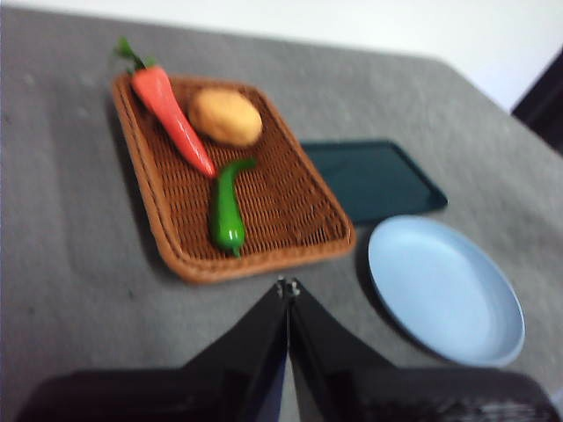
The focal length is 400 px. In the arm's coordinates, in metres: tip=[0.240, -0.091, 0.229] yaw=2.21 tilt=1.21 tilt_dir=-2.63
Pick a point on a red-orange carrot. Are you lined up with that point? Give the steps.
Red-orange carrot: at (171, 119)
Where the gripper would land, going straight down: below the image
Gap right in the image ~ -0.086 m
Gap up in the image ~ 0.310 m
Image right, in the arm's axes = (cos(yaw), sin(yaw)) = (cos(2.21), sin(2.21)) = (-0.597, 0.803)
Image up, in the arm's axes = (-sin(yaw), cos(yaw)) = (-0.803, -0.597)
Move = gap right * image right + gap up * image up = -0.086 * (-0.597, 0.803) + 0.310 * (-0.803, -0.597) = (-0.198, -0.254) m
Goal = tip + move = (0.240, -0.091) + (-0.198, -0.254) = (0.042, -0.345) m
Distance to move = sqrt((-0.198)**2 + (-0.254)**2) = 0.322 m
Lined up (within 0.02 m)? 0.322 >= 0.02, so no
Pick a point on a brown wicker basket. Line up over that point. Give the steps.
Brown wicker basket: at (159, 212)
Where the gripper would land, going straight down: below the image
Gap right in the image ~ -0.066 m
Gap up in the image ~ 0.169 m
Image right, in the arm's axes = (cos(yaw), sin(yaw)) = (cos(2.21), sin(2.21)) = (-0.597, 0.803)
Image up, in the arm's axes = (-sin(yaw), cos(yaw)) = (-0.803, -0.597)
Move = gap right * image right + gap up * image up = -0.066 * (-0.597, 0.803) + 0.169 * (-0.803, -0.597) = (-0.096, -0.154) m
Goal = tip + move = (0.240, -0.091) + (-0.096, -0.154) = (0.144, -0.245) m
Distance to move = sqrt((-0.096)**2 + (-0.154)**2) = 0.181 m
Lined up to begin with (within 0.02 m)? 0.181 >= 0.02, so no
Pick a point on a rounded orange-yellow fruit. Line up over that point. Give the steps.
Rounded orange-yellow fruit: at (226, 117)
Where the gripper would land, going straight down: below the image
Gap right in the image ~ -0.030 m
Gap up in the image ~ 0.336 m
Image right, in the arm's axes = (cos(yaw), sin(yaw)) = (cos(2.21), sin(2.21)) = (-0.597, 0.803)
Image up, in the arm's axes = (-sin(yaw), cos(yaw)) = (-0.803, -0.597)
Move = gap right * image right + gap up * image up = -0.030 * (-0.597, 0.803) + 0.336 * (-0.803, -0.597) = (-0.252, -0.225) m
Goal = tip + move = (0.240, -0.091) + (-0.252, -0.225) = (-0.012, -0.316) m
Distance to move = sqrt((-0.252)**2 + (-0.225)**2) = 0.338 m
Lined up to begin with (within 0.02 m)? 0.338 >= 0.02, so no
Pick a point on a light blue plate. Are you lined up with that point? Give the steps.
Light blue plate: at (440, 285)
Where the gripper would land, going straight down: below the image
Gap right in the image ~ 0.264 m
Gap up in the image ~ 0.220 m
Image right, in the arm's axes = (cos(yaw), sin(yaw)) = (cos(2.21), sin(2.21)) = (-0.597, 0.803)
Image up, in the arm's axes = (-sin(yaw), cos(yaw)) = (-0.803, -0.597)
Move = gap right * image right + gap up * image up = 0.264 * (-0.597, 0.803) + 0.220 * (-0.803, -0.597) = (-0.334, 0.081) m
Goal = tip + move = (0.240, -0.091) + (-0.334, 0.081) = (-0.094, -0.010) m
Distance to move = sqrt((-0.334)**2 + 0.081**2) = 0.344 m
Lined up (within 0.02 m)? 0.344 >= 0.02, so no
